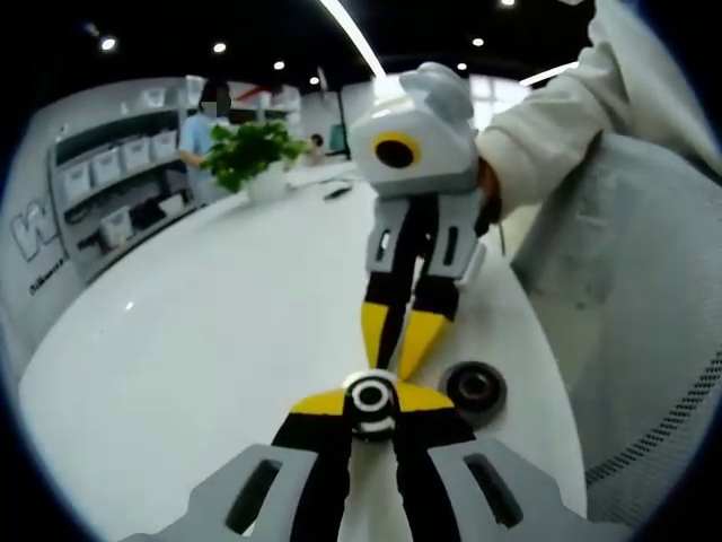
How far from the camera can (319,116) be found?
13.617 ft

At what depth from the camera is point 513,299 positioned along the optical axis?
199mm

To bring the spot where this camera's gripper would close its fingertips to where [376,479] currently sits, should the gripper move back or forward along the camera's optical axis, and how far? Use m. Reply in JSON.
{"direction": "back", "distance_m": 0.024}

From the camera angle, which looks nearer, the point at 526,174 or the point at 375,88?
the point at 526,174

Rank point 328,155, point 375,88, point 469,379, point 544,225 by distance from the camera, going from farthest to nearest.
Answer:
point 375,88 > point 328,155 > point 544,225 > point 469,379

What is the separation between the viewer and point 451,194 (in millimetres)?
148

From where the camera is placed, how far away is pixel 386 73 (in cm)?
368.5

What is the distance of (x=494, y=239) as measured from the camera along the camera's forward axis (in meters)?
0.31

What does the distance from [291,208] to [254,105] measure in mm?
3239

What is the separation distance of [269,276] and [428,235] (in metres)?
0.20

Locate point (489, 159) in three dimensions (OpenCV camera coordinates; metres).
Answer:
(0.106, -0.101, 0.171)

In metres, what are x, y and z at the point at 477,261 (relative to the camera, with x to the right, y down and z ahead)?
(0.066, -0.009, 0.133)

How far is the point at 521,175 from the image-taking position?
17.1cm

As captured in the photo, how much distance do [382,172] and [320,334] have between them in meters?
0.13

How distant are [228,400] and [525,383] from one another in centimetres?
20.9

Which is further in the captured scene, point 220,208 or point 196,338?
point 220,208

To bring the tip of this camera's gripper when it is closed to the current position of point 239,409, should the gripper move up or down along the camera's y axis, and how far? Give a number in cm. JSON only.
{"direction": "down", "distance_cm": 3.3}

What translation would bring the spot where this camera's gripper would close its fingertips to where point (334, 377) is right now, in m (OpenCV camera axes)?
(-0.026, 0.011, 0.038)

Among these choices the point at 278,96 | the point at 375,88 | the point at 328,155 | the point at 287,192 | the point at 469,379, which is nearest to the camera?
the point at 469,379

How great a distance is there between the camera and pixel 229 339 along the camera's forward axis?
194mm

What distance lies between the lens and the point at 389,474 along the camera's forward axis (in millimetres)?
93

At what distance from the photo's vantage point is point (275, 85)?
3.03 metres

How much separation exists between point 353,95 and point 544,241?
542.1cm

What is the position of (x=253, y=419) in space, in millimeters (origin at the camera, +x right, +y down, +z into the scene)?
(-75, 94, 125)

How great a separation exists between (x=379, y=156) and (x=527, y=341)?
17.3cm

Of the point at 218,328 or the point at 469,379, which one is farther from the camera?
the point at 218,328

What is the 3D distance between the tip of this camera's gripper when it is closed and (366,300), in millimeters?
63
